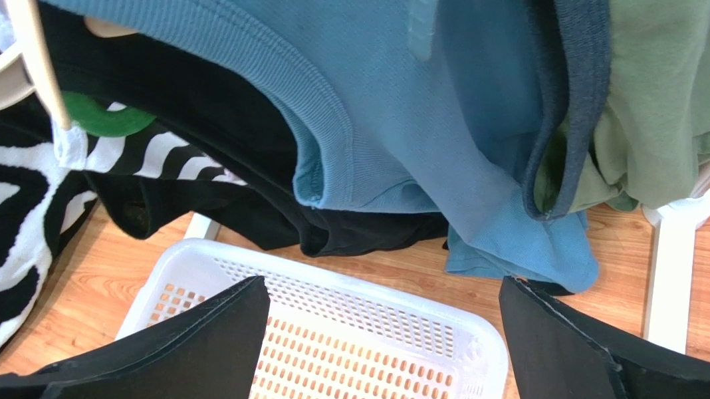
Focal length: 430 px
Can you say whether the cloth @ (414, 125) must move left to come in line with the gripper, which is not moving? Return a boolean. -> True
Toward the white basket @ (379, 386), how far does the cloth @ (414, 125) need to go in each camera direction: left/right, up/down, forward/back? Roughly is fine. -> Left 20mm, down 209mm, forward 225mm.
